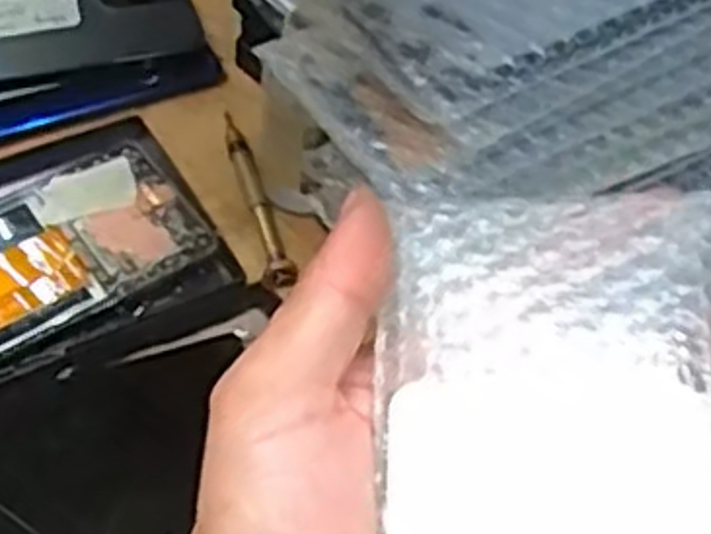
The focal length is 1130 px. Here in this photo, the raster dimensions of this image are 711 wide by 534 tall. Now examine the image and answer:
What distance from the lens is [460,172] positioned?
36.5cm

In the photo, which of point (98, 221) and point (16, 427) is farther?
point (98, 221)

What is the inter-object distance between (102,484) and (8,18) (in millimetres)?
240

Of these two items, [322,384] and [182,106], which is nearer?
[322,384]

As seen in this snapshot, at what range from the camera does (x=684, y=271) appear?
0.910 ft

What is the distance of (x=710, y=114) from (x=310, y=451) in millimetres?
222

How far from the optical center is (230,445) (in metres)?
0.25

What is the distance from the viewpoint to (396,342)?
280 mm

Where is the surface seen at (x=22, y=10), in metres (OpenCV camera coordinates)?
(-0.153, -0.119, 0.503)

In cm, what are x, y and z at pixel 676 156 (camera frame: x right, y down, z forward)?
(10.7, -3.8, 40.5)

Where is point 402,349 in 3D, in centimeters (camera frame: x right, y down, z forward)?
(1.1, 2.0, 27.8)

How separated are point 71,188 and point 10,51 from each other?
0.302 feet

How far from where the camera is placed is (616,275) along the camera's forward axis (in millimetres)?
278

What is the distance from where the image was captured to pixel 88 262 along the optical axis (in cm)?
42.8

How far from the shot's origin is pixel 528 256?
28.4 centimetres

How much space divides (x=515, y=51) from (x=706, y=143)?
0.271ft

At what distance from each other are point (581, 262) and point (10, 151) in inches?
10.71

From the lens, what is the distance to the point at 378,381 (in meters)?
0.28

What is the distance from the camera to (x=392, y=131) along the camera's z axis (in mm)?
369

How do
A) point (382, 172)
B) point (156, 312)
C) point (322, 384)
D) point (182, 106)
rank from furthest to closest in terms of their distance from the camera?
point (182, 106) → point (156, 312) → point (382, 172) → point (322, 384)

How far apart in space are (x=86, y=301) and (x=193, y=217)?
5.6 centimetres

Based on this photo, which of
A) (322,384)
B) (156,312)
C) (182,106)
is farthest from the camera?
(182,106)

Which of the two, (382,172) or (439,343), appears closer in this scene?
(439,343)
